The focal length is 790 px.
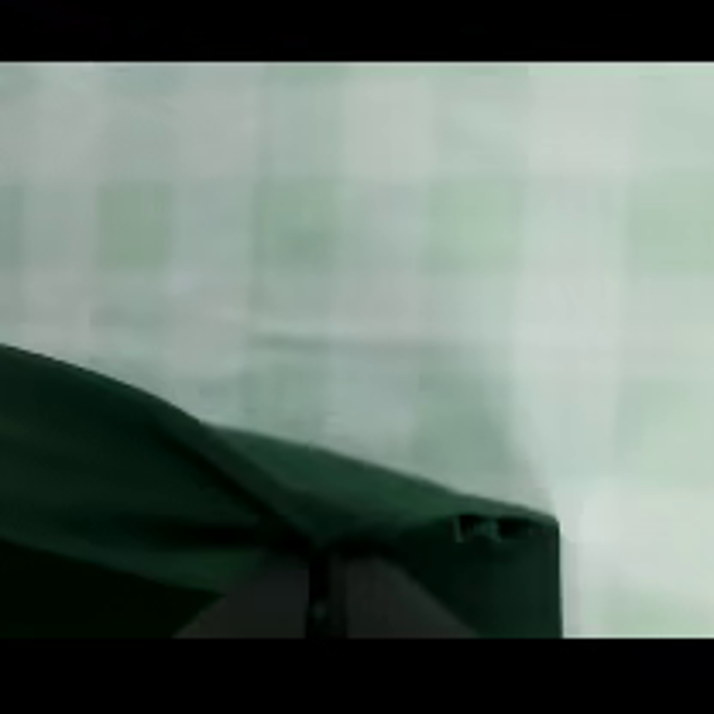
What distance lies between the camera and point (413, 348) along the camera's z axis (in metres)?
0.336

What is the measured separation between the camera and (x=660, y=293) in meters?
0.313

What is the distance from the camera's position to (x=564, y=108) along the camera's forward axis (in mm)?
327

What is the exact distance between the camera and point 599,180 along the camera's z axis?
322 mm

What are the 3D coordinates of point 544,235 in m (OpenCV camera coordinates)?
(0.075, -0.049, 0.326)

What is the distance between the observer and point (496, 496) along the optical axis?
0.323 metres

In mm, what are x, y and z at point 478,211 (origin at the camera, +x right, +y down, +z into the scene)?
(50, -60, 333)

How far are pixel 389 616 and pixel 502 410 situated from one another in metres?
0.197

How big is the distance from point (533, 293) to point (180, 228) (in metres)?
0.164

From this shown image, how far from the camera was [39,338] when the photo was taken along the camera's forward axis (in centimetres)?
38.4

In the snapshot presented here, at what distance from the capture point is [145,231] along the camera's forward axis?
1.219ft

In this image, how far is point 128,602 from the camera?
0.323m

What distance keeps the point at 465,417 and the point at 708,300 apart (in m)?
0.102

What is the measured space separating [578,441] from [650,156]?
4.50 inches

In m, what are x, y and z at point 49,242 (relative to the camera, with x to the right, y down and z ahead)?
(-0.152, -0.057, 0.385)

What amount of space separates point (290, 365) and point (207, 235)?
0.073 metres

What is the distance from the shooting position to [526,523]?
1.021 feet

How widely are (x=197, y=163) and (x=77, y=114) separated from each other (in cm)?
7.0
